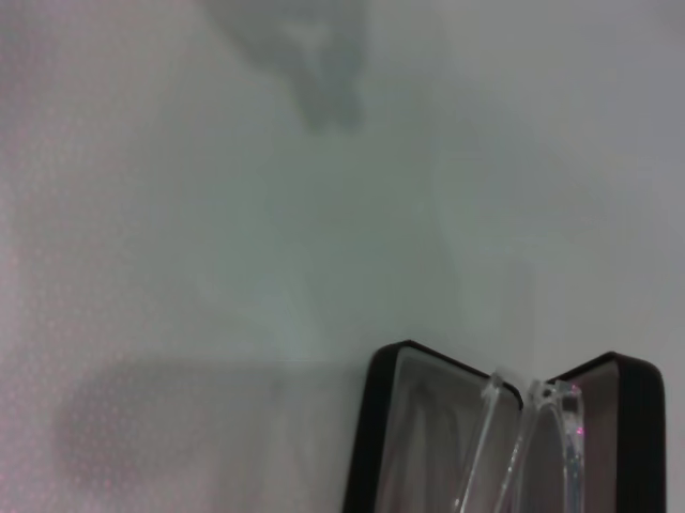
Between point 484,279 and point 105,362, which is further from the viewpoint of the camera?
point 484,279

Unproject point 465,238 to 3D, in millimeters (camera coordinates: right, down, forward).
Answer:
(51, -9, 288)

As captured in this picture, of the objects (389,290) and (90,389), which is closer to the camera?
(90,389)

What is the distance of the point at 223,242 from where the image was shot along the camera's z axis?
219 millimetres

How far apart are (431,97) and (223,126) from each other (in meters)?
0.111

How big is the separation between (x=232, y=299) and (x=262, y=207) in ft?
0.119

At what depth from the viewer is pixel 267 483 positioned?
206 millimetres

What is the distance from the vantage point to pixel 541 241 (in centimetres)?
31.6

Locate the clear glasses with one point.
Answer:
[527, 444]

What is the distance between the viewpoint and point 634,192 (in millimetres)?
375

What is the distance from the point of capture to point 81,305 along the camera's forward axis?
0.617ft

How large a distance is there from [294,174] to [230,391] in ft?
0.276

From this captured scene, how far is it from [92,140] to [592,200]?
256mm

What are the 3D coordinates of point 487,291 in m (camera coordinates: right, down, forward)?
(0.061, 0.015, 0.286)

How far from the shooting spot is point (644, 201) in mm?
379

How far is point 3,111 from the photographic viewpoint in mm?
188

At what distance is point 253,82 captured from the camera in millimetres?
242

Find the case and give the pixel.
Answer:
(370, 428)

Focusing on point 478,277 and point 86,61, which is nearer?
point 86,61
